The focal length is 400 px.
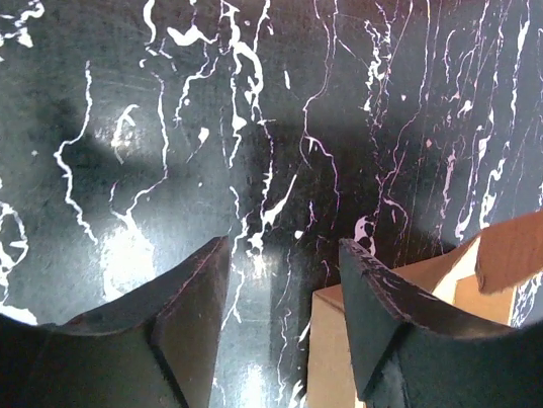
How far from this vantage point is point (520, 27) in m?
0.340

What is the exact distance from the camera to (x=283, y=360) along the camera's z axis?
0.889ft

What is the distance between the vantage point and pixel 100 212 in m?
0.186

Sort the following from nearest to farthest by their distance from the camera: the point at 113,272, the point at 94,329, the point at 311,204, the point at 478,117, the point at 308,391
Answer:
the point at 94,329 → the point at 113,272 → the point at 311,204 → the point at 308,391 → the point at 478,117

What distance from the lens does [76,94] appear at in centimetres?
17.0

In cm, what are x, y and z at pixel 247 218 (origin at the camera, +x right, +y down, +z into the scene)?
(-1.4, 0.8, 23.0)

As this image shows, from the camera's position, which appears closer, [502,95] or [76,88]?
[76,88]

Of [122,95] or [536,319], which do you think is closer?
[122,95]

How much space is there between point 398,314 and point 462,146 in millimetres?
299

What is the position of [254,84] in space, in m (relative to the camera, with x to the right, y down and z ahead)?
(-0.009, -0.065, 0.213)

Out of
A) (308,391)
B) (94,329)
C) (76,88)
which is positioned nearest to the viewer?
(94,329)

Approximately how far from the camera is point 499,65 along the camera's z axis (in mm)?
334

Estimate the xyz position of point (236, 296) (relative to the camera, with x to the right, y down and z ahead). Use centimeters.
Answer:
(-2.1, 5.5, 23.8)

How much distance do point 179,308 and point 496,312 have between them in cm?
34.4

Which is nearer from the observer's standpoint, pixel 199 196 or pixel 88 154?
pixel 88 154

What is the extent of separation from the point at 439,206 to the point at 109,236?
0.857ft

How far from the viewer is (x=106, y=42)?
171mm

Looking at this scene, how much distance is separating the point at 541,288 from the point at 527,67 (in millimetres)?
292

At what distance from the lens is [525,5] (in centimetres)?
33.8

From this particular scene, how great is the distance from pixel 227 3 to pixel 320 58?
0.212ft

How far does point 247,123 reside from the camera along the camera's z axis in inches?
8.50

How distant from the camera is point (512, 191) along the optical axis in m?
0.395

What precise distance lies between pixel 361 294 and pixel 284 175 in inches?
5.59
